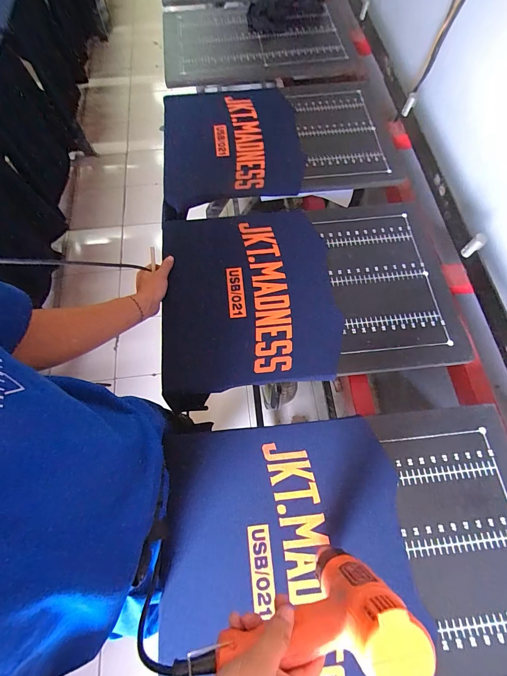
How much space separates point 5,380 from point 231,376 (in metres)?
0.39

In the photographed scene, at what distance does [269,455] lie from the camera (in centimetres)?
54.7

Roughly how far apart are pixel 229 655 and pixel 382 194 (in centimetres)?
95.6

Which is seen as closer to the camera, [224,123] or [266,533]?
[266,533]

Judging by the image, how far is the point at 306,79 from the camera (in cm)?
114.5

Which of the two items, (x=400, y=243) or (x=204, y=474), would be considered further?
(x=400, y=243)

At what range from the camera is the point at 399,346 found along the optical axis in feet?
2.06

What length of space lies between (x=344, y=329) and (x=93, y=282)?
5.555 ft

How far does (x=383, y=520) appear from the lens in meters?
0.51

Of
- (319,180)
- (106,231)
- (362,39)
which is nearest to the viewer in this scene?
(319,180)

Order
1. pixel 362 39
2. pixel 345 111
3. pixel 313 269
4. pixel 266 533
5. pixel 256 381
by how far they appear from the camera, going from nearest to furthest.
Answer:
pixel 266 533 → pixel 256 381 → pixel 313 269 → pixel 345 111 → pixel 362 39

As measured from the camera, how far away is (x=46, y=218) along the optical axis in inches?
50.56

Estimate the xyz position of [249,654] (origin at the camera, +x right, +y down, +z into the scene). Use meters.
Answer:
(-0.003, 0.266, 0.267)

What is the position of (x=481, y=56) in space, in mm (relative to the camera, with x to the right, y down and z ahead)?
(648, -799, 900)

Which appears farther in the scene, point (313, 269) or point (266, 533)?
point (313, 269)

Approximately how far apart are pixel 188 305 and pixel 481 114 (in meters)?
1.25

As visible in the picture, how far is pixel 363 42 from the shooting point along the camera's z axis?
1.31 meters

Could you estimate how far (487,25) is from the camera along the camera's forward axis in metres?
0.80

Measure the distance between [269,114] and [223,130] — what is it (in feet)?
0.47

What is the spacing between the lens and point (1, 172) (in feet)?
3.78

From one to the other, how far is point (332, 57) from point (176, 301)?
3.294 ft

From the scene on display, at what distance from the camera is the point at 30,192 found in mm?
1230

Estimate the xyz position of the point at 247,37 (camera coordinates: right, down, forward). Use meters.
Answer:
(-0.021, -1.156, 1.222)
